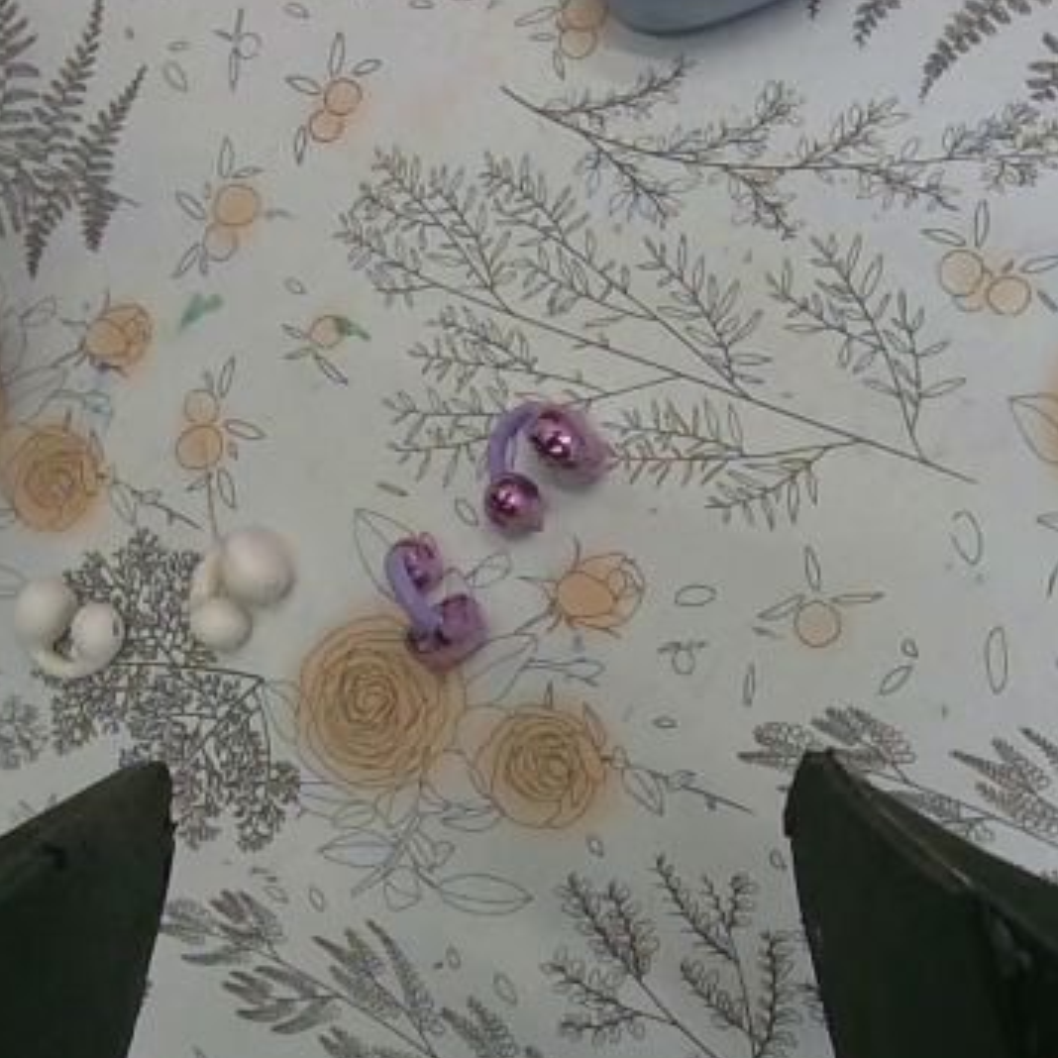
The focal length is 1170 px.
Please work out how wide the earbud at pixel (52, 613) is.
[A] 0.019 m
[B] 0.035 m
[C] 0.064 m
A
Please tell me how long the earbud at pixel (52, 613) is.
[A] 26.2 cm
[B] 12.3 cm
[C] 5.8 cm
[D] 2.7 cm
D
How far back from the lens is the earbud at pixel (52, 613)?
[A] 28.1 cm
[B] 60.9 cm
A
